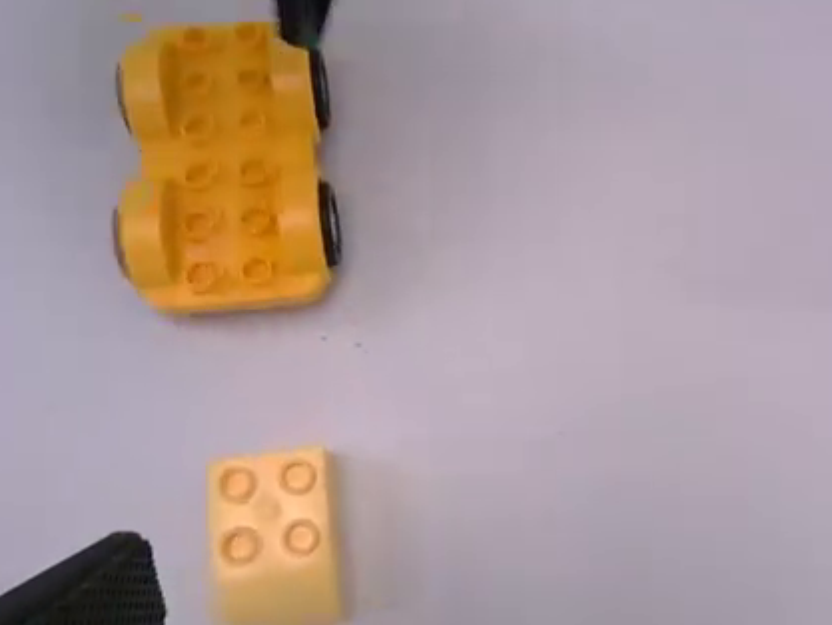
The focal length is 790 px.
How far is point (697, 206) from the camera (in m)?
0.275
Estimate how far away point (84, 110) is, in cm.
26.0
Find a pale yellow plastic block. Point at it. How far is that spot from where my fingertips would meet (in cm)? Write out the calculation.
Where the fingertips would meet: at (532, 573), depth ≈ 9.5 cm
Pale yellow plastic block: at (274, 536), depth ≈ 20.5 cm
Ahead = object depth − fingertip depth = 20.5 − 9.5 = 11.0 cm
Right of the fingertips ≈ -6.7 cm
Down from the fingertips ≈ 3.1 cm
Straight-line distance = √(ahead² + right² + down²) = √(11.0² + (-6.7)² + 3.1²) = 13.2 cm
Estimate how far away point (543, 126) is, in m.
0.277
